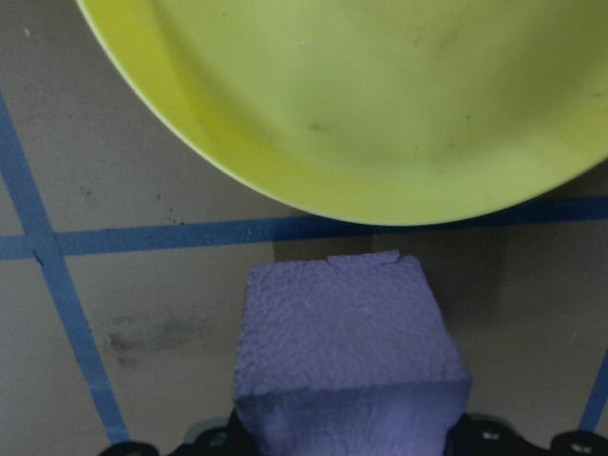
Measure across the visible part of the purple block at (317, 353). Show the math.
Physical size ≈ 5.6 cm
Opposite edges: (237, 353), (459, 353)
Size in pixels = 459 - 237 = 222 px
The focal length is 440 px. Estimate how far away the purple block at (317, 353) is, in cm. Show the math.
Distance from the camera = focal length * physical size / size in pixels = 440 * 5.6 / 222 = 11.1 cm
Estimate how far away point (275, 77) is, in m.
0.136
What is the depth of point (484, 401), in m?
0.215
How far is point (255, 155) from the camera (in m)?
0.136
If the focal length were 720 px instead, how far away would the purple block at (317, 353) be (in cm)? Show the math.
Distance from the camera = focal length * physical size / size in pixels = 720 * 5.6 / 222 = 18.2 cm
